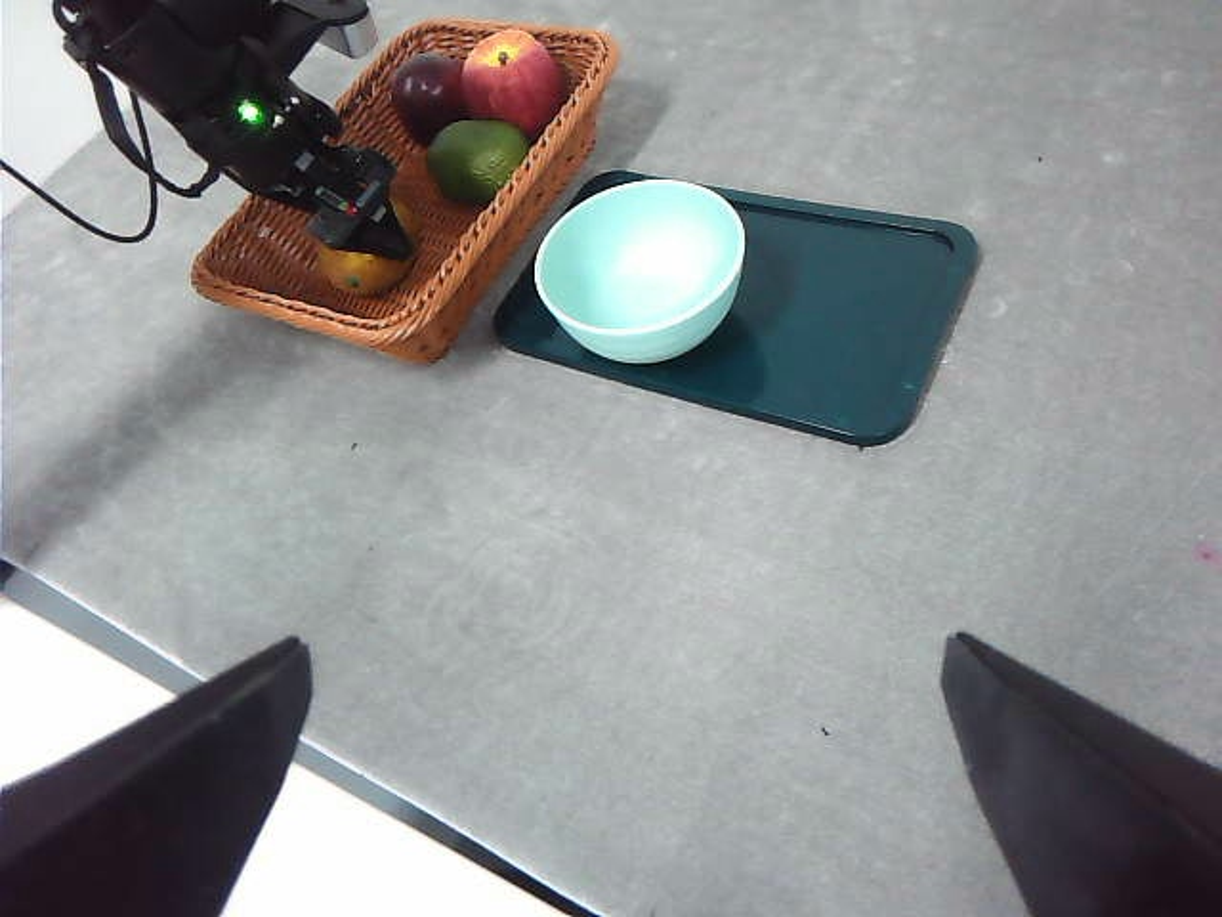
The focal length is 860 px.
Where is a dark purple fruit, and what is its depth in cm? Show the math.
Position in the image: (426, 85)
Endpoints: (399, 114), (460, 71)
Size in pixels = √((460 − 399)² + (114 − 71)²) = 75 px
Actual size ≈ 5.4 cm
Distance = focal length × actual size / size in pixels = 860 × 5.4 / 75 = 61.9 cm
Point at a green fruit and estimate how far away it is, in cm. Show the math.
Position in the image: (472, 161)
Endpoints: (445, 193), (499, 121)
Size in pixels = √((499 − 445)² + (193 − 121)²) = 90 px
Actual size ≈ 6.0 cm
Distance = focal length × actual size / size in pixels = 860 × 6.0 / 90 = 57.3 cm
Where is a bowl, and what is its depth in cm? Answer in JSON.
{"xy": [638, 268], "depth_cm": 53.0}
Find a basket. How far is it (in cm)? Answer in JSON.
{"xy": [256, 266], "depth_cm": 58.7}
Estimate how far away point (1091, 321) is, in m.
0.47
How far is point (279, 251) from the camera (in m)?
0.60
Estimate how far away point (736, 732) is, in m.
0.39
